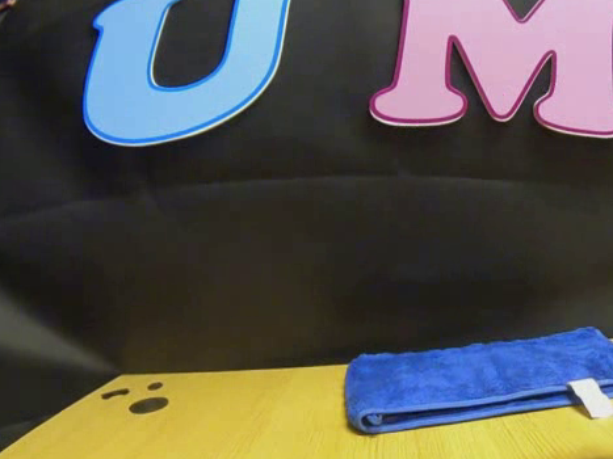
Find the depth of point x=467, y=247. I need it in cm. Close to 53.3 cm.
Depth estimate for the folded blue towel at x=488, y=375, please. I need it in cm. Around 39.6 cm.
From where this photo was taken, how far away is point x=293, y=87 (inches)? Looks like 20.4 in.
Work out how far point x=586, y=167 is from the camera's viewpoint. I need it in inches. Approximately 19.5 in.
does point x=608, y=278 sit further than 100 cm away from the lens no
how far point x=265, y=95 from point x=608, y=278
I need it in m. I get 0.581 m.
